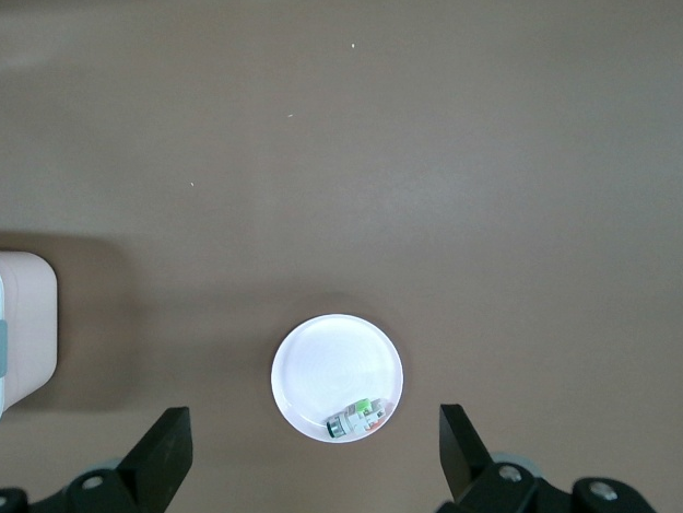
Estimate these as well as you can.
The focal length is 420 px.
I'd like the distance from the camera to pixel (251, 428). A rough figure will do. 0.61 metres
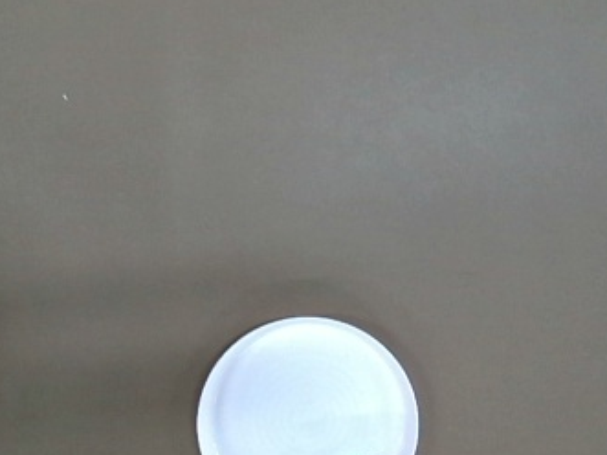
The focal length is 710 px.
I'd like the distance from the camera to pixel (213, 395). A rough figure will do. 0.60 metres
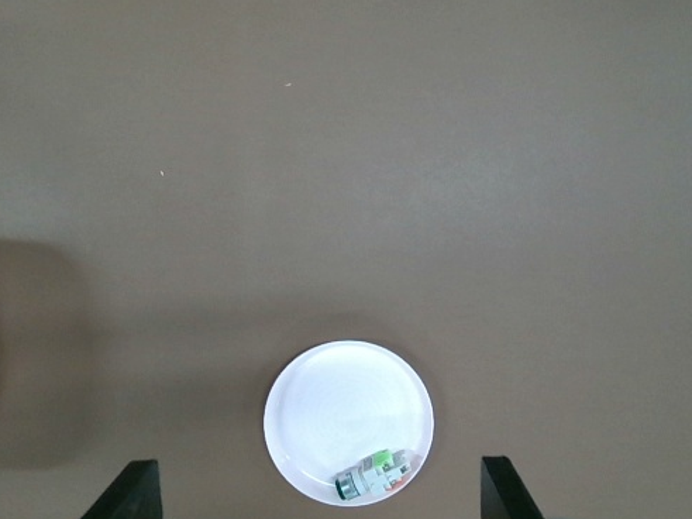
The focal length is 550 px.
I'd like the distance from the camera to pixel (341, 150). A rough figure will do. 0.59 metres
